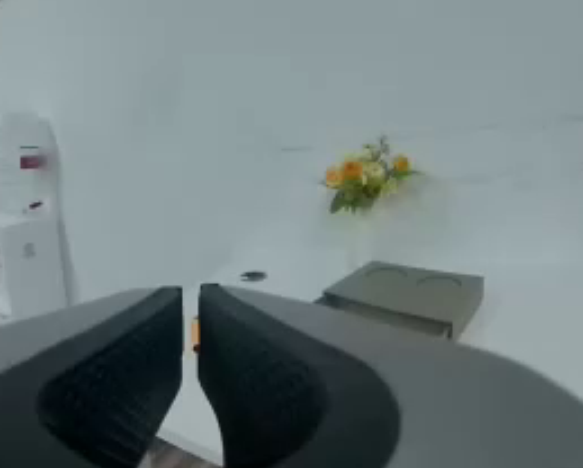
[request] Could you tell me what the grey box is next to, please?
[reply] A bunch of yellow and orange flowers
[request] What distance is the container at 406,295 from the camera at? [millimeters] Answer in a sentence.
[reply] Seen from the camera, the container at 406,295 lies at a depth of 620 mm.
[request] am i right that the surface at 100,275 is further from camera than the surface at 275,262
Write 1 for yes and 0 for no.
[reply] 1
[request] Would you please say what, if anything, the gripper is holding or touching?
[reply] Unclear; something small and orange shows between the fingers
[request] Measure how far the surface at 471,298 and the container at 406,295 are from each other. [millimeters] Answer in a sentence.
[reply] Measured in 3D, the distance from the surface at 471,298 to the container at 406,295 is 107 mm.
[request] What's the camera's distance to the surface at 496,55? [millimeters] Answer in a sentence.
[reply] Judging by eye, the surface at 496,55 is 643 mm from the camera.
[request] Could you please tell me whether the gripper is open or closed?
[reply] Nearly closed, with a narrow gap
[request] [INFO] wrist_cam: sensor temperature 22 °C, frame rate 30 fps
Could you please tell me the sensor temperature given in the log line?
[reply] The sensor temperature is 22 °C.
